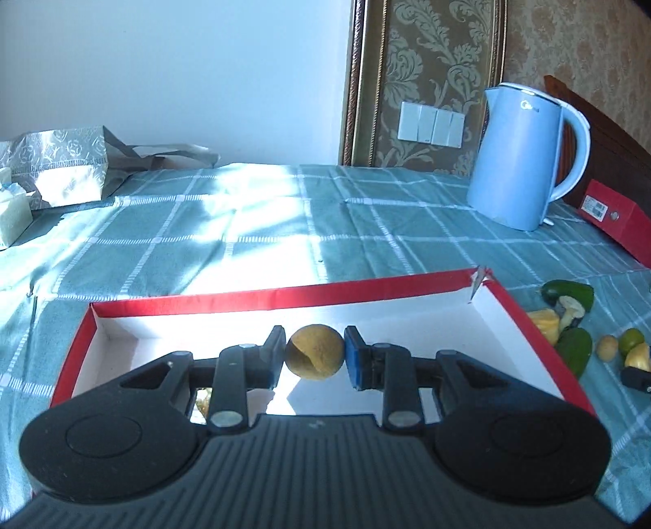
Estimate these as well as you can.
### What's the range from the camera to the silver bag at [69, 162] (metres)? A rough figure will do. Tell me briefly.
Maybe 0.35 m.

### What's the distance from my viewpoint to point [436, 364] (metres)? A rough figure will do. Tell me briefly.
That's 0.09 m.

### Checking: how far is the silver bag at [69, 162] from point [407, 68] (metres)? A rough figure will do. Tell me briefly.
Straight line: 0.68 m.

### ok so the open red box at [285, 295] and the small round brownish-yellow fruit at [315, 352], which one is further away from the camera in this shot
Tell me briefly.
The open red box is the more distant one.

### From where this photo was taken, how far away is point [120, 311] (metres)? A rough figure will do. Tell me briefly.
The depth is 0.18 m.

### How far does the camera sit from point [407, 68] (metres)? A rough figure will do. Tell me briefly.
I'd estimate 0.55 m.

